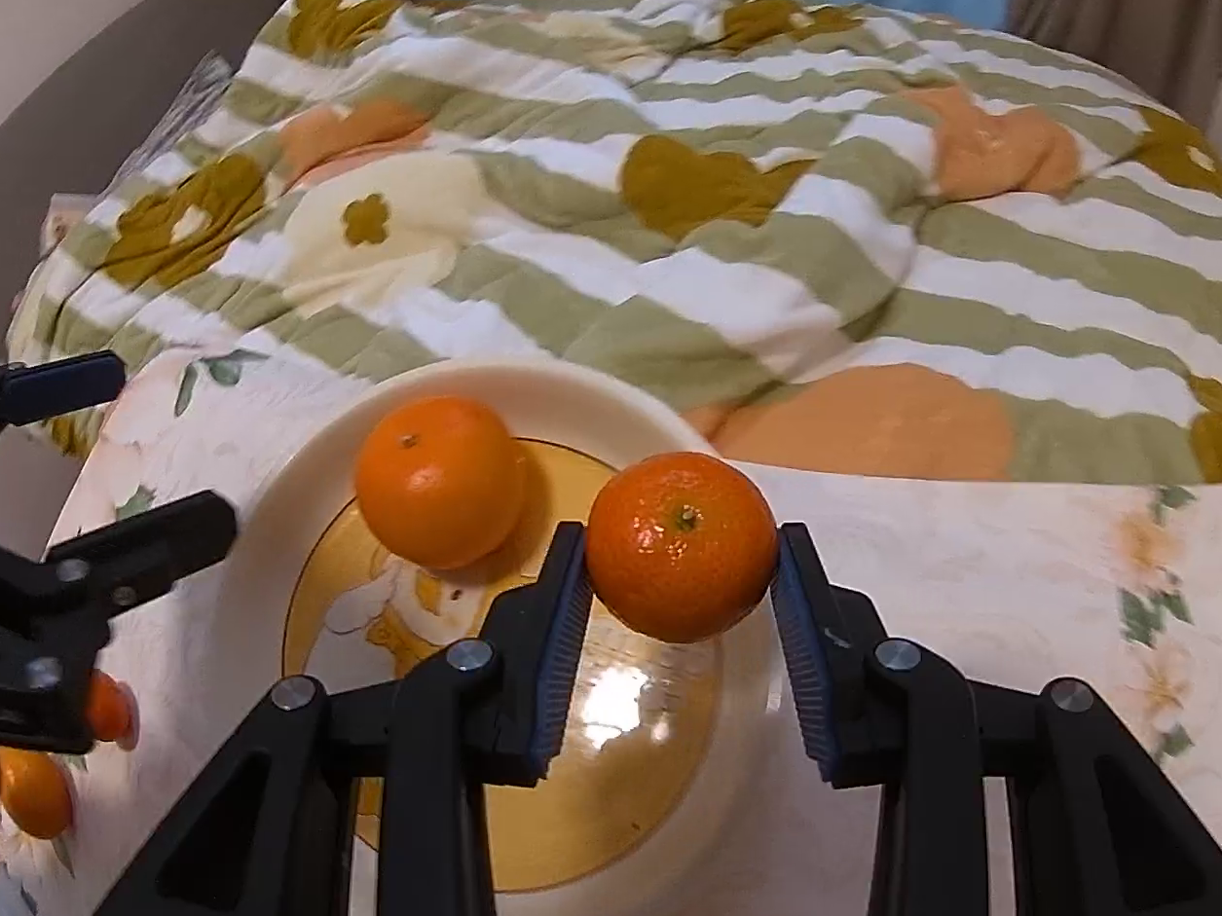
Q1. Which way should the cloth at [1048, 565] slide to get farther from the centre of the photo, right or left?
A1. Right

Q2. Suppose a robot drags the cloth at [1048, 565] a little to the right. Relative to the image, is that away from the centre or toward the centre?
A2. Away from the centre

